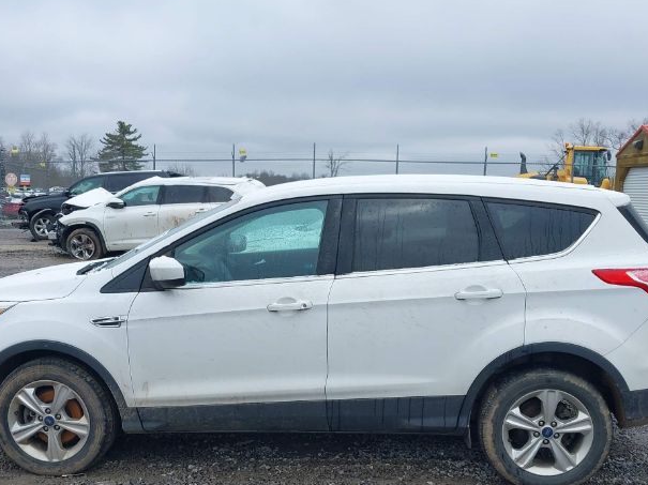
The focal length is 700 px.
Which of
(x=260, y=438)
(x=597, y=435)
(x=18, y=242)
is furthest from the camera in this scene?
(x=18, y=242)

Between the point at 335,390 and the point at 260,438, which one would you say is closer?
the point at 335,390

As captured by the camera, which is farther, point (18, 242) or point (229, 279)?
point (18, 242)

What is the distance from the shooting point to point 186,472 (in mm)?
4285

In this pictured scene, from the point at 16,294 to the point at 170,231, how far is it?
39.6 inches

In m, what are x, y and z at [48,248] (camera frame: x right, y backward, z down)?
(-7.10, -18.12, 0.17)

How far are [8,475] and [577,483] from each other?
134 inches

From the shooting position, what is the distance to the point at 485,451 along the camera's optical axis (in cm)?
404

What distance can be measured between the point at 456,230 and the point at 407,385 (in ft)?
3.12

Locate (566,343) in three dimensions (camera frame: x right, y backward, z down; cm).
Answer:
(135, -390, 56)

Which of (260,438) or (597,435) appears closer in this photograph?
(597,435)

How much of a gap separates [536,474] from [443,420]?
24.3 inches

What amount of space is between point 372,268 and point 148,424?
63.9 inches

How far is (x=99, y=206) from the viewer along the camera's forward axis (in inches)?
588

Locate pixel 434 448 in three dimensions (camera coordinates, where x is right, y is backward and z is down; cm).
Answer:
(75, -470, 139)

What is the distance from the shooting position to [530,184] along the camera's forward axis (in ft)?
13.9

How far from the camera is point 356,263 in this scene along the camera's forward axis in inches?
162

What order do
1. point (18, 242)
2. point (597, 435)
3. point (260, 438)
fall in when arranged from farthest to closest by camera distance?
point (18, 242)
point (260, 438)
point (597, 435)

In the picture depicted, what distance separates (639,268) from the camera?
3.95 metres

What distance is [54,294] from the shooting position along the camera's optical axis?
13.8 ft

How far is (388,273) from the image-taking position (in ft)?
13.3

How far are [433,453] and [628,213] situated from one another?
1955 millimetres

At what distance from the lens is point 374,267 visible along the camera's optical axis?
13.4 feet
